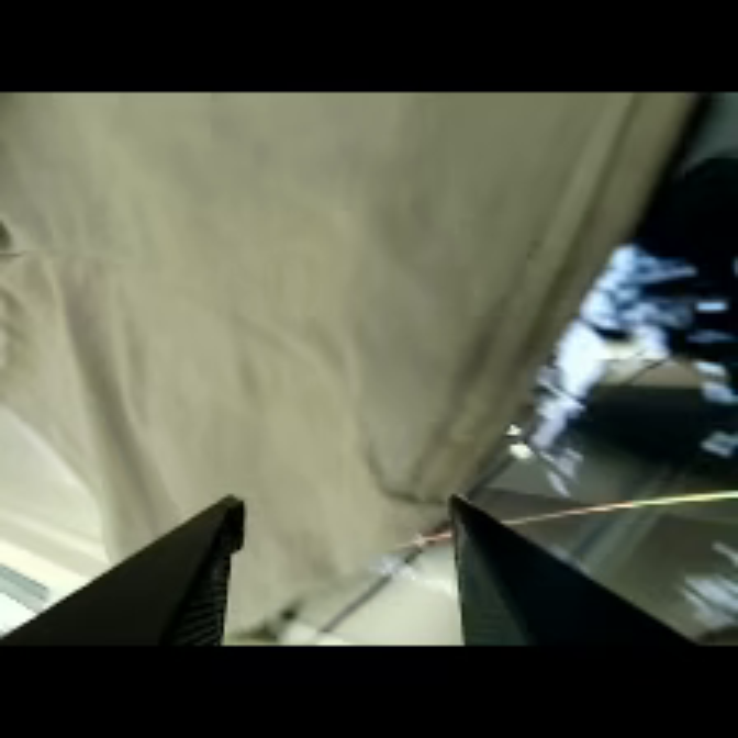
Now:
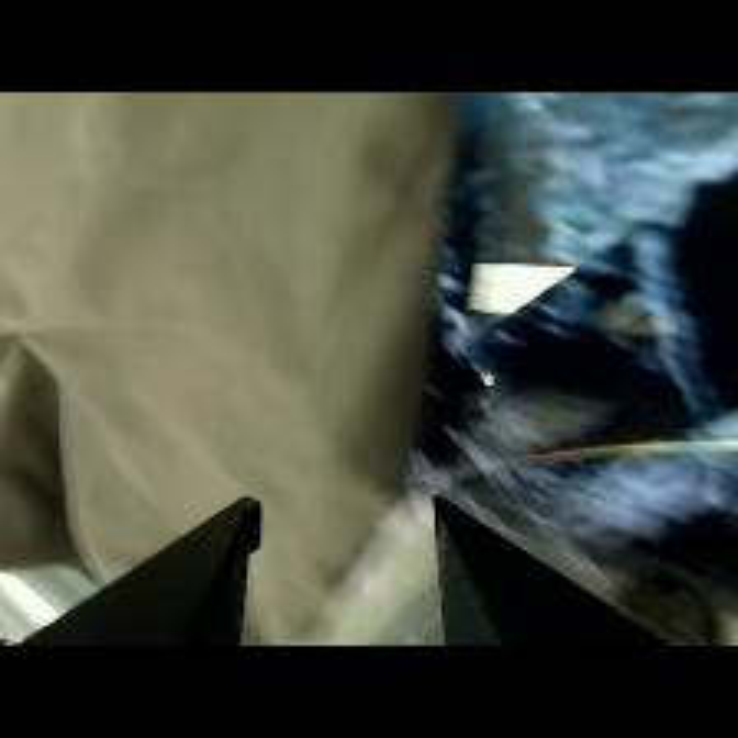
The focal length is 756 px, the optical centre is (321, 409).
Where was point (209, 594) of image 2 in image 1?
on the gripper
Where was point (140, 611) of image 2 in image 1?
on the gripper
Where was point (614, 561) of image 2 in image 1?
on the gripper
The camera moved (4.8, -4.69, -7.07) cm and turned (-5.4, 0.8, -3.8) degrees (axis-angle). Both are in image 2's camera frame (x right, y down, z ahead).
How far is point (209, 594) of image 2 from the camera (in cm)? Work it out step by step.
Match in image 1: it moves with the camera, so can't triangulate
Depth by eye ≈ 13.1 cm
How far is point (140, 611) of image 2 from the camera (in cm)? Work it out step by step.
Match in image 1: it moves with the camera, so can't triangulate
Depth by eye ≈ 11.5 cm
